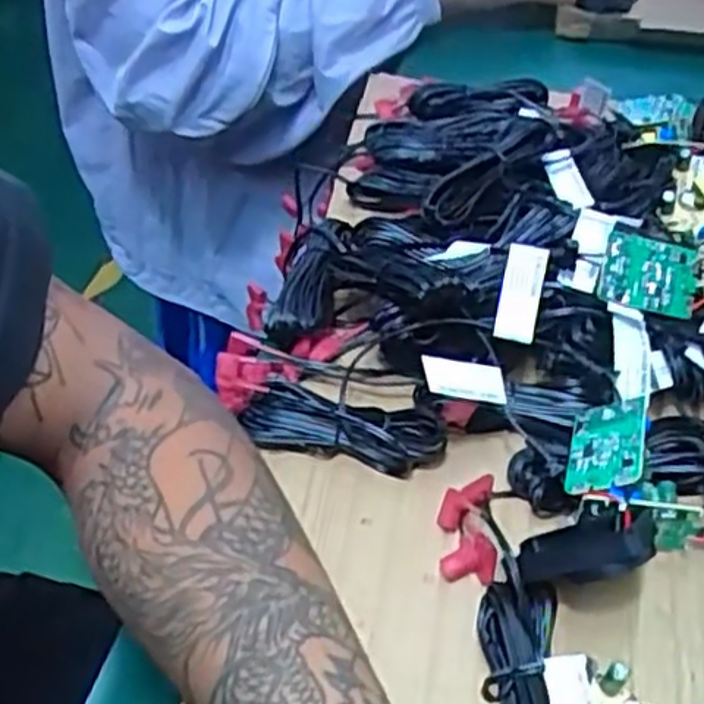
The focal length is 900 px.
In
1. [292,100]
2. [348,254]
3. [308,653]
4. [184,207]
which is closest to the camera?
[308,653]

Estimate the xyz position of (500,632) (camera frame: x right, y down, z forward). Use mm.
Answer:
(61, 115, 363)

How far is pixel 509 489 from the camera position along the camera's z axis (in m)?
0.425

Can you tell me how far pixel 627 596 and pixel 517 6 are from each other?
53.8 cm

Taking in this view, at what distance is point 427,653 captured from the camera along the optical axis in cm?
37.3

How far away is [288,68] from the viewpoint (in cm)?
67.9

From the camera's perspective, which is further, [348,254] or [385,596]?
[348,254]

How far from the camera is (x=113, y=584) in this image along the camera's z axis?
1.114ft

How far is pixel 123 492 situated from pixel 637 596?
0.726 ft

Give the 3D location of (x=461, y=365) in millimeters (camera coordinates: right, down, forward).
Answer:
(50, 6, 409)

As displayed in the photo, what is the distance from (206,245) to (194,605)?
0.566m

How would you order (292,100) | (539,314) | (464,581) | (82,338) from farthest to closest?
(292,100) > (539,314) > (464,581) > (82,338)

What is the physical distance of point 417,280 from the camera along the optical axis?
1.354ft

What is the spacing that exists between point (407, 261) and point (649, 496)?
0.163 m

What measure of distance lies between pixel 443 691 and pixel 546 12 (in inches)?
22.58

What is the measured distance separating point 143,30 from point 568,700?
53.3cm

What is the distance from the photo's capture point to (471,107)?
58.9cm

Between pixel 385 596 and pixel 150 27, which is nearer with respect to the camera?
pixel 385 596

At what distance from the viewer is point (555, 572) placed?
355 millimetres

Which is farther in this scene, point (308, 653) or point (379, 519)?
point (379, 519)

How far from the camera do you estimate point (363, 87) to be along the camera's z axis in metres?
0.659

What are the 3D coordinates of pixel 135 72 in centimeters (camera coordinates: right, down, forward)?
(-15.7, -20.4, 66.5)

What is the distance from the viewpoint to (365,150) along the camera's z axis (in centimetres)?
58.5
